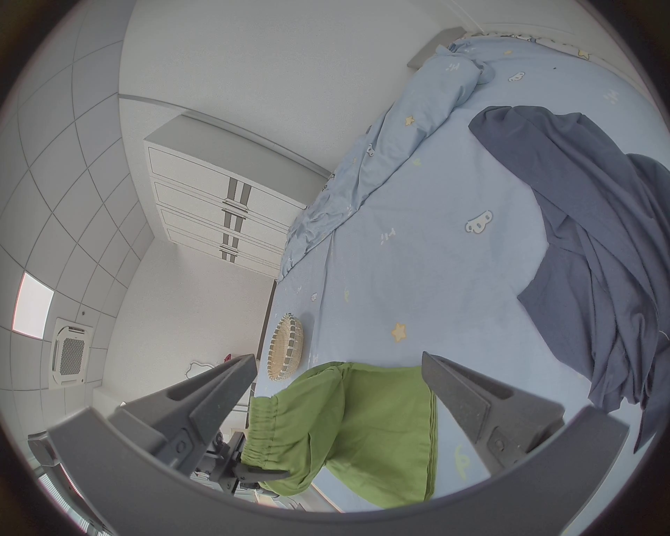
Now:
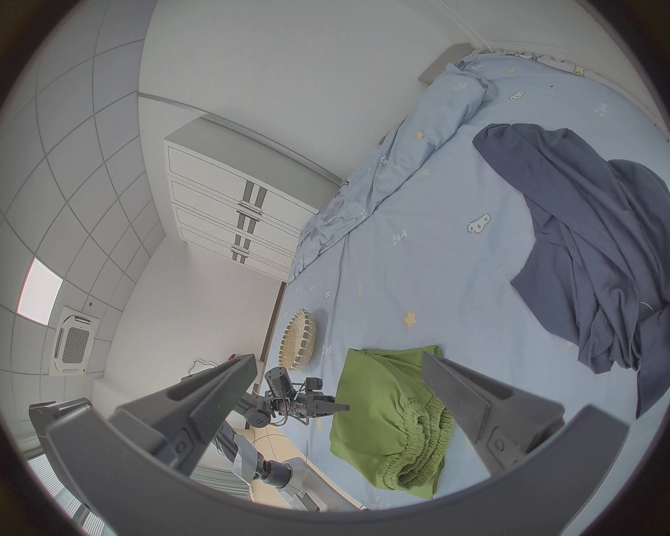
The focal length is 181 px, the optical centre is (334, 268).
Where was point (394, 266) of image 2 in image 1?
[382, 269]
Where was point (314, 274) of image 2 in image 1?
[302, 274]
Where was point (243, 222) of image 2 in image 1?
[229, 220]
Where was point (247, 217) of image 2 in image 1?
[233, 215]
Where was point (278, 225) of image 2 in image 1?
[265, 222]
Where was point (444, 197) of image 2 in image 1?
[437, 190]
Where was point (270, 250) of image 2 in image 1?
[259, 248]
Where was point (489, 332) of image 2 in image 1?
[489, 356]
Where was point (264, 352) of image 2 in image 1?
[259, 353]
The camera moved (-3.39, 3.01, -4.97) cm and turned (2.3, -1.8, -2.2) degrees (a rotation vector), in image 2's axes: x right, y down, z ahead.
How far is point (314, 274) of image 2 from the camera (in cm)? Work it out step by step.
Same point in image 1: (302, 274)
Lens distortion: small
Corrected for the turn = (302, 274) rotated by (-2.3, 1.8, 2.2) degrees = (307, 280)
Parallax in x = 307 − 314 = -7 px, too small to triangulate
Depth ≈ 102.3 cm
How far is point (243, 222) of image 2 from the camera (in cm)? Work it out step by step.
Same point in image 1: (229, 220)
Lens distortion: too large to triangulate
Depth ≈ 171.2 cm
